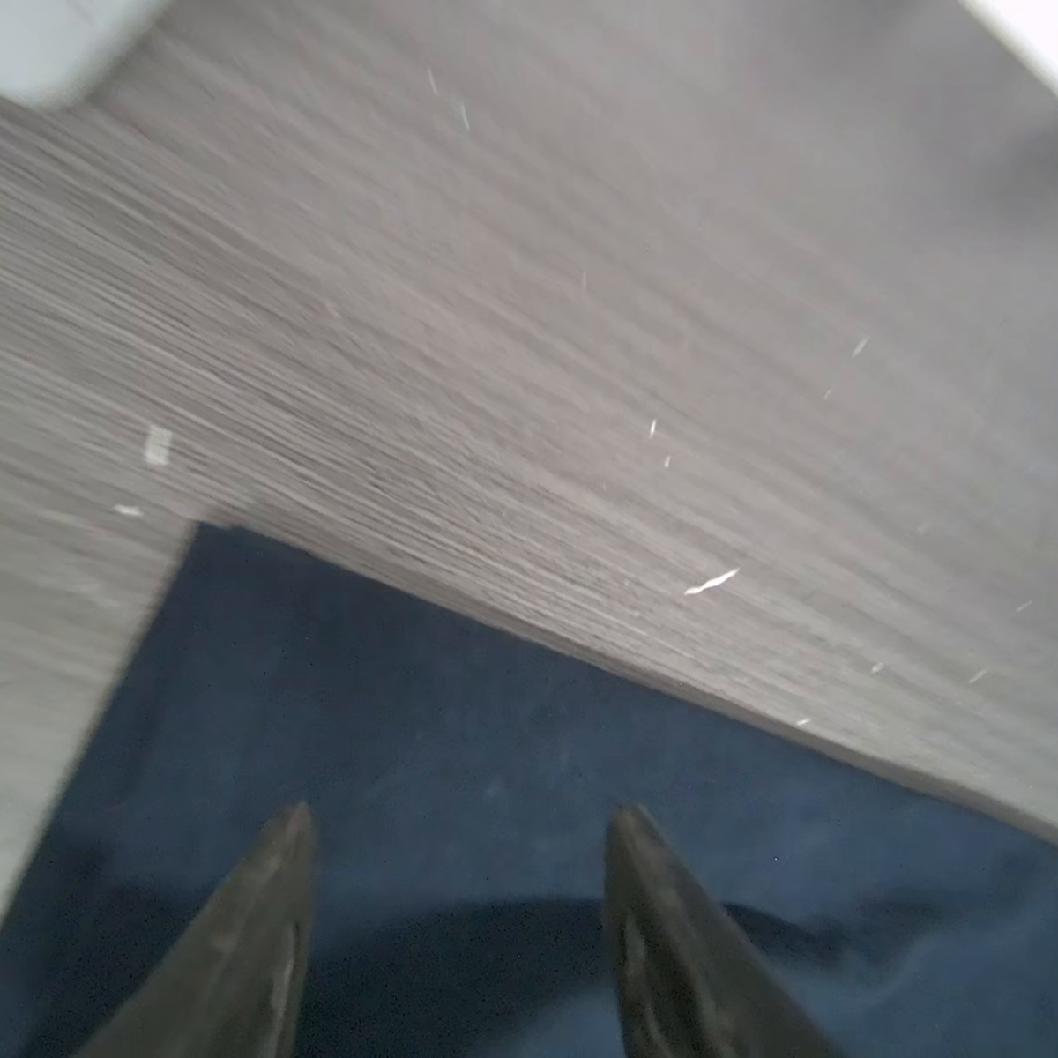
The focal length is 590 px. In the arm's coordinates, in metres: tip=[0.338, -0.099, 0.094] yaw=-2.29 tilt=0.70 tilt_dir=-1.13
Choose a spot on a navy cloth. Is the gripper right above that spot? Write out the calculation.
Navy cloth: pixel (459, 747)
Where the gripper would land: (349, 752)
Gap right in the image ≈ 0.033 m
Gap up in the image ≈ 0.000 m
Image right, in the arm's axes = (cos(yaw), sin(yaw)) = (cos(-2.29), sin(-2.29)) = (-0.659, -0.752)
Image up, in the arm's axes = (-sin(yaw), cos(yaw)) = (0.752, -0.659)
Move = gap right · image right + gap up · image up = 0.033 · (-0.659, -0.752) + 0.000 · (0.752, -0.659) = (-0.022, -0.025) m
Target = tip + move = (0.338, -0.099) + (-0.022, -0.025) = (0.316, -0.124) m
Length of the move = √((-0.022)² + (-0.025)²) = 0.033 m
Lined up (within 0.02 m)? 0.033 ≥ 0.02, so no
